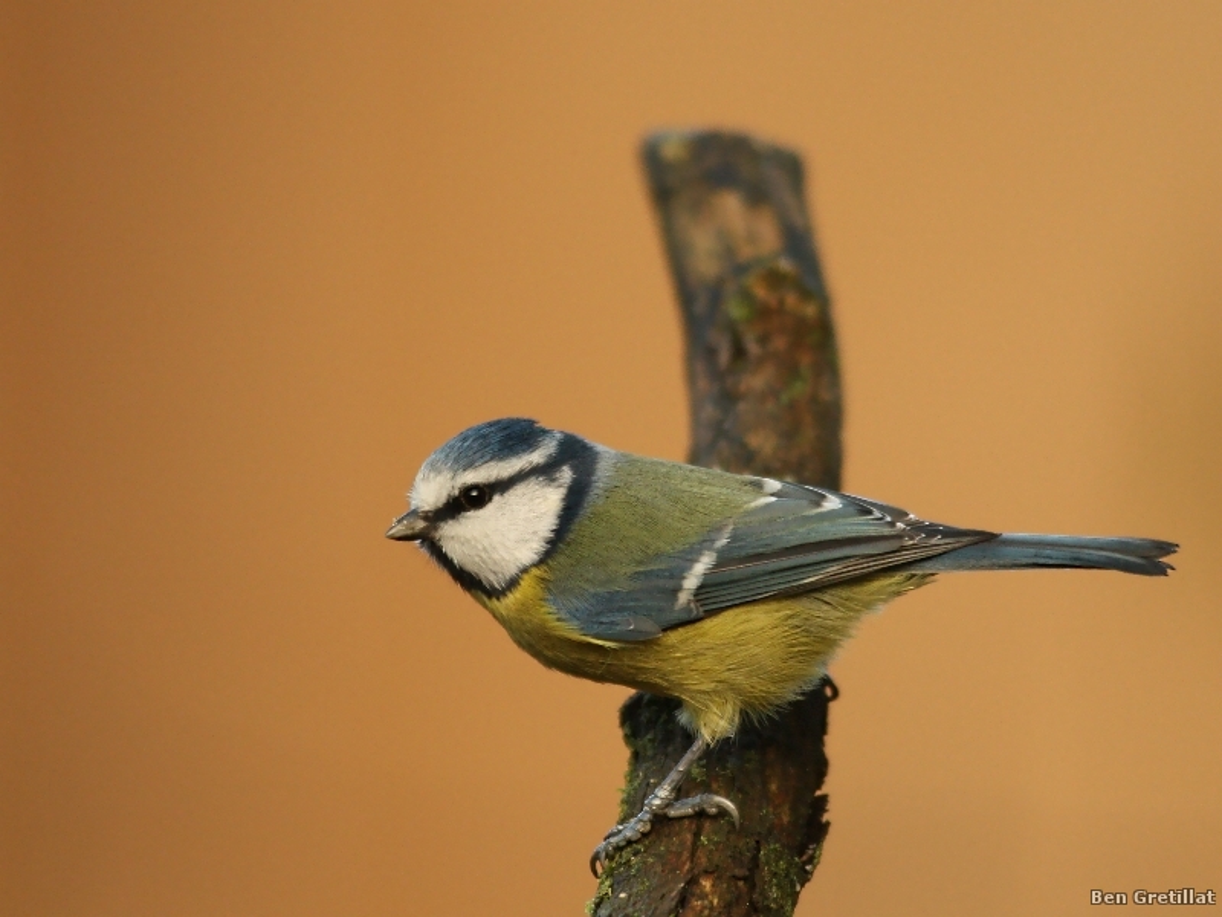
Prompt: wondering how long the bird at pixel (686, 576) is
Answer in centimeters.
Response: Roughly 11.3 cm.

